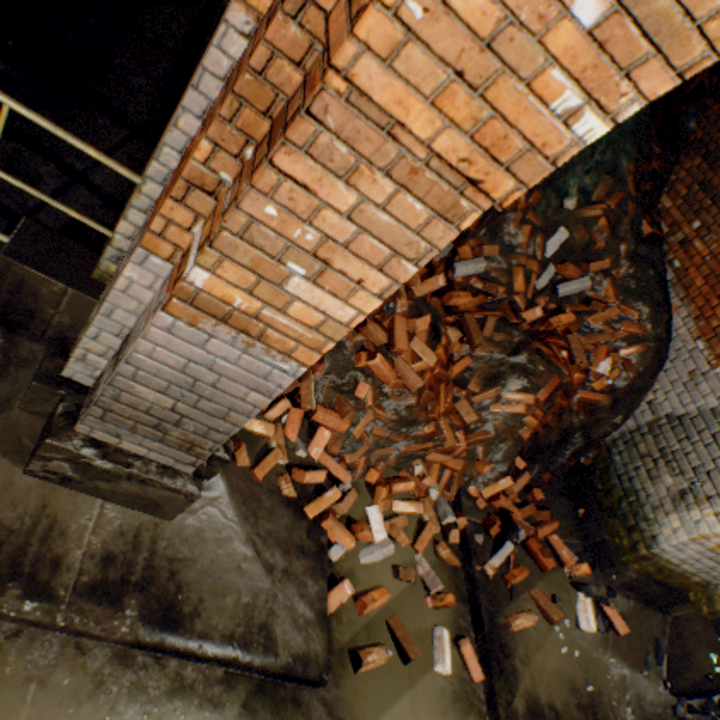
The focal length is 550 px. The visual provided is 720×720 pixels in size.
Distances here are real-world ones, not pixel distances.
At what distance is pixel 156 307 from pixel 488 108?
140cm

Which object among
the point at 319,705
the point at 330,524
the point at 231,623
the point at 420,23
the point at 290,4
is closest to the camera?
the point at 420,23

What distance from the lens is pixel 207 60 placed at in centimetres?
207

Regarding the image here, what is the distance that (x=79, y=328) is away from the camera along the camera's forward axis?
9.32 ft

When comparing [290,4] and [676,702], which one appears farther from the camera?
[676,702]

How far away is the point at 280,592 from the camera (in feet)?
11.1

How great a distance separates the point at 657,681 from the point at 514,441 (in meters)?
2.95

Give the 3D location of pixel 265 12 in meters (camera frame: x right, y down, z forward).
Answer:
(-0.35, -1.23, 1.97)

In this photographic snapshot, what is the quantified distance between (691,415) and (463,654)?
10.7ft

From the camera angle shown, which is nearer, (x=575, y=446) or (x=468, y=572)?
(x=468, y=572)

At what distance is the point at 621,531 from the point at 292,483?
141 inches

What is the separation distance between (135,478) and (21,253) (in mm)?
1273

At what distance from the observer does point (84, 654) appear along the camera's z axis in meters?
2.58

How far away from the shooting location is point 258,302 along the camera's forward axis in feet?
6.77

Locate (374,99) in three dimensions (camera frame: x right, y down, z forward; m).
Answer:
(0.03, -0.71, 1.53)

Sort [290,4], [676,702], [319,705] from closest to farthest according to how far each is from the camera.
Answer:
[290,4] < [319,705] < [676,702]

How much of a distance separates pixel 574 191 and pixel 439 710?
16.6 feet

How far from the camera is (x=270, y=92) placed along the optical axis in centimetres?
180

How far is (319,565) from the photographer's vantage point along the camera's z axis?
12.4 feet

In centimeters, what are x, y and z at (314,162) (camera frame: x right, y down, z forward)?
(-15, -60, 168)

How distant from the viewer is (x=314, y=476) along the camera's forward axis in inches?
159

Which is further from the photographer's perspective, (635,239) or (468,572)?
(635,239)

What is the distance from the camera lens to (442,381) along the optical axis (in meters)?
5.12
